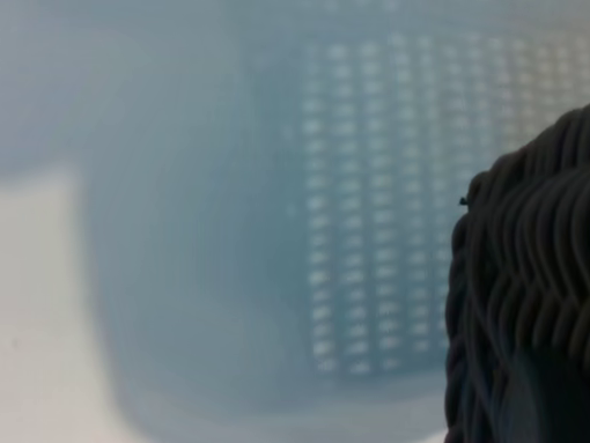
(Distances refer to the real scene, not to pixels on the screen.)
The distance from point (x=263, y=0) to point (x=227, y=94) is 2.7 cm.
Seen from the camera, point (x=227, y=94) lies at a depth of 16.0 cm.
The z-distance from the camera to point (x=167, y=193) is 15.8 cm.
From the viewpoint of this photo, point (x=275, y=133) is 16.4 cm away.
Point (x=323, y=142) appears at a camera distance of 16.7 cm.
The distance between the lens and point (x=263, y=0) is 15.9 cm.
The photo places point (x=336, y=218) at a depth of 17.0 cm.
The depth of point (x=211, y=108) is 15.9 cm.
